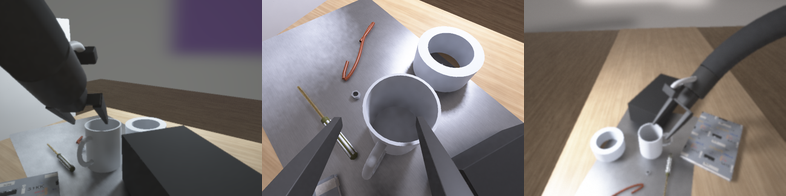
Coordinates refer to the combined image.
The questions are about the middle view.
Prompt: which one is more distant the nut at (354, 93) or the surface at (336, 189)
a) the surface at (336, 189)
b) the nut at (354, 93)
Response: b) the nut at (354, 93)

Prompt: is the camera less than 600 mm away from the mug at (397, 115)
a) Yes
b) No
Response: a) Yes

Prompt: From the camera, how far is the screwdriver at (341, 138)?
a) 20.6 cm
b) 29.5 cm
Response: a) 20.6 cm

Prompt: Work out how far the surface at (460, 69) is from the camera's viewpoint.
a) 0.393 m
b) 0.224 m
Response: b) 0.224 m

